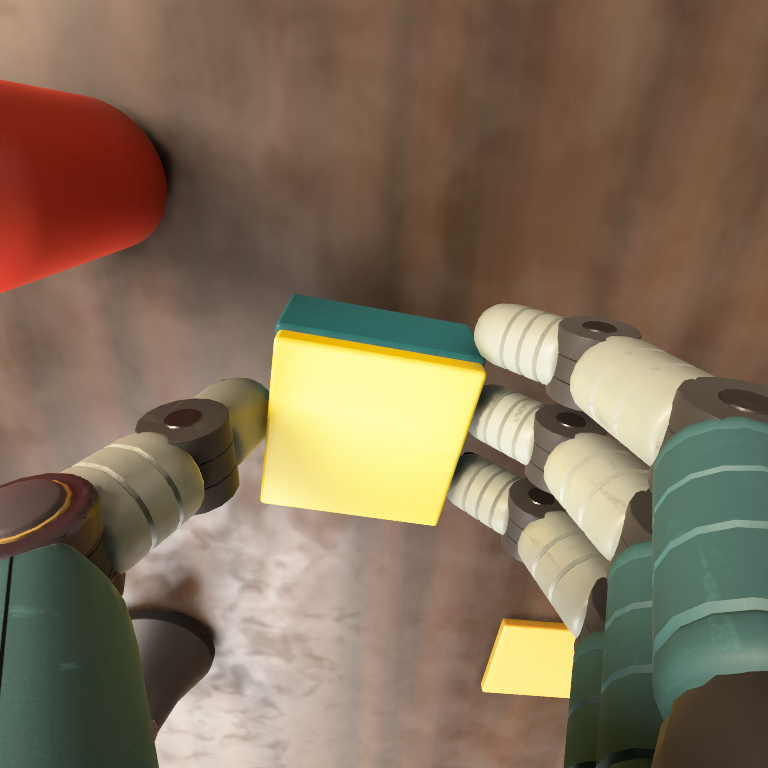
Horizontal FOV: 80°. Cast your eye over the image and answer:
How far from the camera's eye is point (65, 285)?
252mm

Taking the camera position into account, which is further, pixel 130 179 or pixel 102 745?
pixel 130 179

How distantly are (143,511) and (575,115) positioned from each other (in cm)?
24.2

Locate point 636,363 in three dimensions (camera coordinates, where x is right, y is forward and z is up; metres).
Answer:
(0.071, 0.129, 0.006)

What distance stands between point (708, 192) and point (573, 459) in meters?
0.172

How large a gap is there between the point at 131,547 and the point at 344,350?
0.301 feet

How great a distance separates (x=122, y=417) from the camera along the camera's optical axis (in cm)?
29.0

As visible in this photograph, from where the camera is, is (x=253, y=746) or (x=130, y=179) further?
(x=253, y=746)

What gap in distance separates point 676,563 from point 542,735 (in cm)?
50.0

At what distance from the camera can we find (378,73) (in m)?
0.208

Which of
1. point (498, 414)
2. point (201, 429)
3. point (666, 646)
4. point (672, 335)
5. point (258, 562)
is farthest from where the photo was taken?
point (258, 562)

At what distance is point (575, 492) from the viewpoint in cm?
14.9

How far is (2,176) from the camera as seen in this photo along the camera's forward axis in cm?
13.2

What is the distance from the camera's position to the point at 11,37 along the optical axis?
203 millimetres

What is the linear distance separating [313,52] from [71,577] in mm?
219

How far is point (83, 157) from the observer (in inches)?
6.50

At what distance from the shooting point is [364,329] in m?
0.188

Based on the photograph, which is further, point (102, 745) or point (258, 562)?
point (258, 562)

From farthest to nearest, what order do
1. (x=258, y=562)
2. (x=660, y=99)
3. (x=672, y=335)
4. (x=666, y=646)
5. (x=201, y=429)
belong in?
(x=258, y=562) > (x=672, y=335) > (x=660, y=99) > (x=201, y=429) > (x=666, y=646)

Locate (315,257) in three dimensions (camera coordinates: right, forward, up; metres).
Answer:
(-0.036, 0.245, 0.067)

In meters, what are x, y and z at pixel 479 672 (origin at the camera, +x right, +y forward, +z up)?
(0.084, 0.404, -0.254)

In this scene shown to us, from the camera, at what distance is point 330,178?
0.746ft
